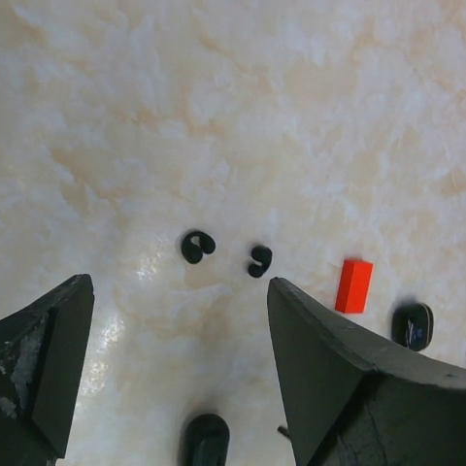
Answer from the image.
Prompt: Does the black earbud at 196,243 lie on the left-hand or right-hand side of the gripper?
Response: right

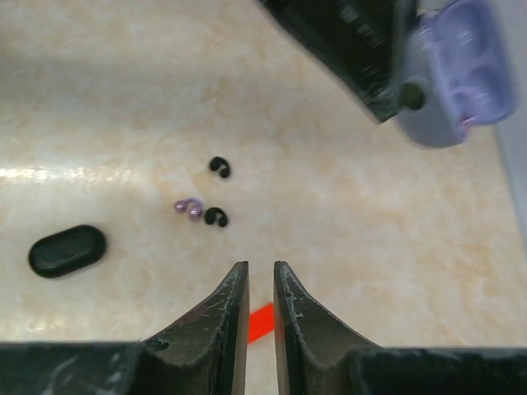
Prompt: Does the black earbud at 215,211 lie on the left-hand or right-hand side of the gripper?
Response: left

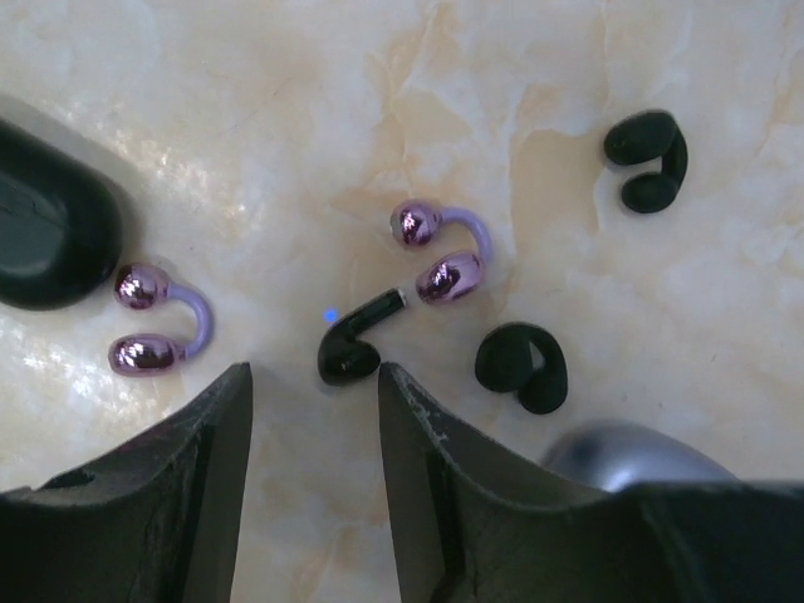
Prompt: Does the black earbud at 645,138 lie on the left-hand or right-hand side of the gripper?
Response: right

